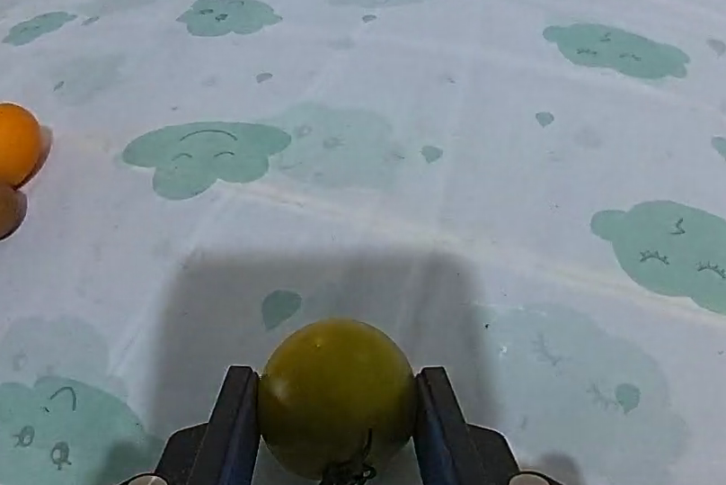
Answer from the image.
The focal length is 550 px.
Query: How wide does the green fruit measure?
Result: It measures about 31 mm.
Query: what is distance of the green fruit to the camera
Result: 99 mm.
